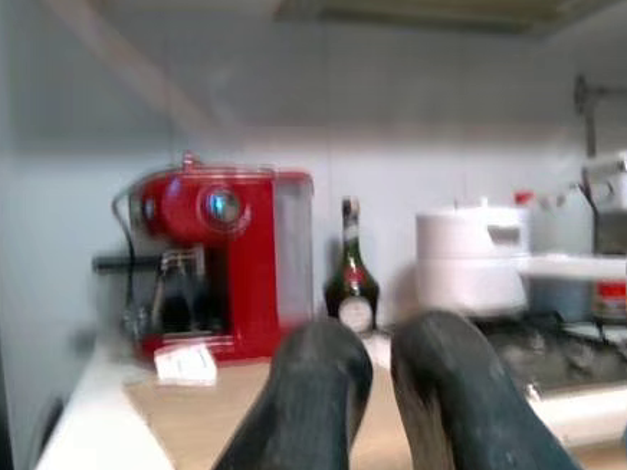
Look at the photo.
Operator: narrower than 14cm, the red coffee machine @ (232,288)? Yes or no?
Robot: no
